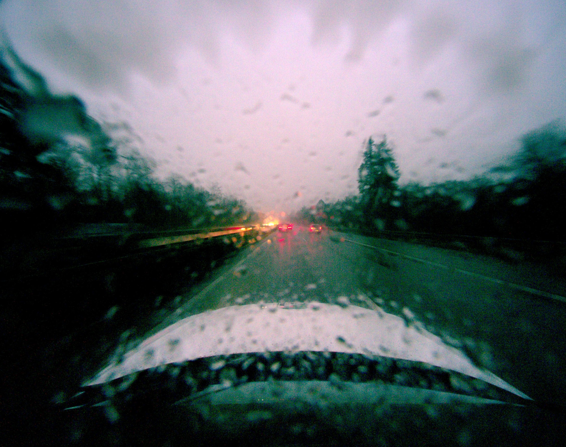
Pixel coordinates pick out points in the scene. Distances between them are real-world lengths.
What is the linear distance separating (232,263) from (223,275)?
73.2 inches

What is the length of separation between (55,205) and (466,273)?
7119cm

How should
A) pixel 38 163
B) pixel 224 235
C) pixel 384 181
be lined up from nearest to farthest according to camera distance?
pixel 224 235
pixel 38 163
pixel 384 181

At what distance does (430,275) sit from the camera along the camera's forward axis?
19.8 feet

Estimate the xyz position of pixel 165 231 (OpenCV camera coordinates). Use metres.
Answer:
(-4.15, 0.30, 7.24)

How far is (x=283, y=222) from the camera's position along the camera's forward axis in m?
27.6

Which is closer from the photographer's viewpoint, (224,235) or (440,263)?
(440,263)

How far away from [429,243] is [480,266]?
8157mm

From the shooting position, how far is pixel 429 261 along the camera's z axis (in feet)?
26.7

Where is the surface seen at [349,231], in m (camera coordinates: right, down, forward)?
(9.78, 1.35, 33.27)

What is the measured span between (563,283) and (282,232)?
23620mm

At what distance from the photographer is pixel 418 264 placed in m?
7.56

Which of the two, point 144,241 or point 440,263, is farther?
point 440,263

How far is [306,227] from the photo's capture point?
2975 centimetres

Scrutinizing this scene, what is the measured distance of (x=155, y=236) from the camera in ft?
21.1

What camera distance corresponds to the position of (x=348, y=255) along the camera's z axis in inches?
383

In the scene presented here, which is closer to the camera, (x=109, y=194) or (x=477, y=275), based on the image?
(x=477, y=275)

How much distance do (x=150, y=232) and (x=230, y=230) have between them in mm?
9404

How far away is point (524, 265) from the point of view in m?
7.20

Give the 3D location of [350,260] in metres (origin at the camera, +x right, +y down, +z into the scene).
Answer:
(2.58, 1.52, 8.57)

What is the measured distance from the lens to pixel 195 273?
650 cm

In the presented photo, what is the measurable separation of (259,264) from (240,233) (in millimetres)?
10472

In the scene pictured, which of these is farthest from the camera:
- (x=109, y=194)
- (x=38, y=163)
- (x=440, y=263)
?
(x=109, y=194)
